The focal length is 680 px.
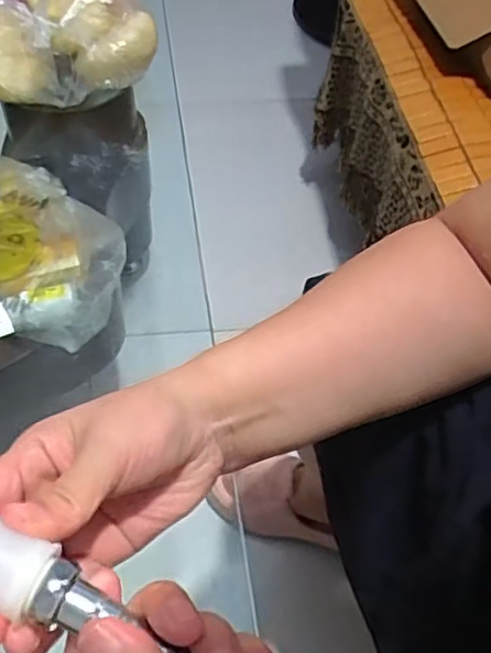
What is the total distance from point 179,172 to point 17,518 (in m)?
0.960

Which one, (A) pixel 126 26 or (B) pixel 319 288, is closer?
(B) pixel 319 288

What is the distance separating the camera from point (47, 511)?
258 mm

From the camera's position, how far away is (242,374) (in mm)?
334

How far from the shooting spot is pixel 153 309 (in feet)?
3.377

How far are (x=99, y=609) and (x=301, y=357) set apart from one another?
0.154m

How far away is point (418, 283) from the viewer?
369 millimetres

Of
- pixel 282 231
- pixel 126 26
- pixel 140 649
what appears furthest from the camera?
pixel 282 231

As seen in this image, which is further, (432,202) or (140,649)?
(432,202)

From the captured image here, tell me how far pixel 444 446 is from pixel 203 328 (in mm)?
648

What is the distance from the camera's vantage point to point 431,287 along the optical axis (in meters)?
0.368

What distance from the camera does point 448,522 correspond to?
0.415 metres

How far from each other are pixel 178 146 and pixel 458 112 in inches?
20.14

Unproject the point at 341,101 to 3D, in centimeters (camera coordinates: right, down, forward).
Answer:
(15.3, -35.8, 106.0)

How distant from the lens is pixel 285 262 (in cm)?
163.9

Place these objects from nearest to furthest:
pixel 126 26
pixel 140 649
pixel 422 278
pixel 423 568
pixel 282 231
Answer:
1. pixel 140 649
2. pixel 422 278
3. pixel 423 568
4. pixel 126 26
5. pixel 282 231

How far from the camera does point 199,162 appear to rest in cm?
147.1

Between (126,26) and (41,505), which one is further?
(126,26)

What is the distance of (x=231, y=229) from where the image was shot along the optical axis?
155.9 cm

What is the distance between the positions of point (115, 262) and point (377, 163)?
439 mm

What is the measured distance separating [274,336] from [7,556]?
0.167 metres

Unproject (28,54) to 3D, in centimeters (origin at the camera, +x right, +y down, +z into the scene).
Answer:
(-19.5, -24.5, 58.3)

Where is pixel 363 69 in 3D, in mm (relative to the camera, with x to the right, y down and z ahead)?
(169, -366, 946)
